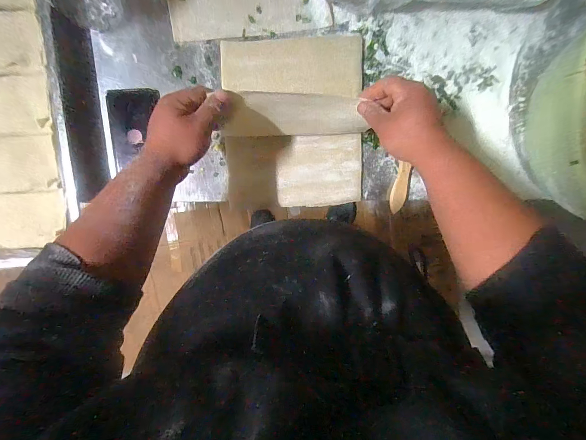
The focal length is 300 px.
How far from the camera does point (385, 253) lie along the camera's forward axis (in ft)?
1.184

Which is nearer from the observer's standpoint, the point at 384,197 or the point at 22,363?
the point at 22,363

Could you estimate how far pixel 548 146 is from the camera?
0.488m

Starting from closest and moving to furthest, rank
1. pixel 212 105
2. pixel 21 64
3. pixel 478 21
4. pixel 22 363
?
1. pixel 22 363
2. pixel 212 105
3. pixel 21 64
4. pixel 478 21

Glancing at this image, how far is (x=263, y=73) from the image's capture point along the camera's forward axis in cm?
49.8

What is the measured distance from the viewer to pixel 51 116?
45.7cm

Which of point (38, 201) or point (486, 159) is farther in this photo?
point (486, 159)

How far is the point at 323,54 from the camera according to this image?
0.502 meters

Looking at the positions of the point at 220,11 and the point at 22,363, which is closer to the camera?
the point at 22,363

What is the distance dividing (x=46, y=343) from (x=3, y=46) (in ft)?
1.576

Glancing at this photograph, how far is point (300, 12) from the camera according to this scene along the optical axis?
49.2 centimetres

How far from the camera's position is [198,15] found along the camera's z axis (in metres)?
0.478

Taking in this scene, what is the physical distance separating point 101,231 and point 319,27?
1.473ft

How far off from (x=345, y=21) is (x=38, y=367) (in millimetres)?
589

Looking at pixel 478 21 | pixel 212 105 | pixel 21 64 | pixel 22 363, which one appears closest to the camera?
pixel 22 363

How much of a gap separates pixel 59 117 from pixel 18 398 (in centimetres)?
38.8

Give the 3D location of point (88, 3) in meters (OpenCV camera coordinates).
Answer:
(-0.315, -0.334, 0.469)

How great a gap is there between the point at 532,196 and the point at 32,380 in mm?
715

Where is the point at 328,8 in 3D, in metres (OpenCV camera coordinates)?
(0.058, -0.342, 0.493)

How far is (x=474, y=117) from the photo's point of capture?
0.521 metres

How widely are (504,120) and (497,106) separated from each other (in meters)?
0.027

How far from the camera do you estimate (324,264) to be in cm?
37.0

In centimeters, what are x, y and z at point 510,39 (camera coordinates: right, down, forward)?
(36.7, -30.4, 51.3)
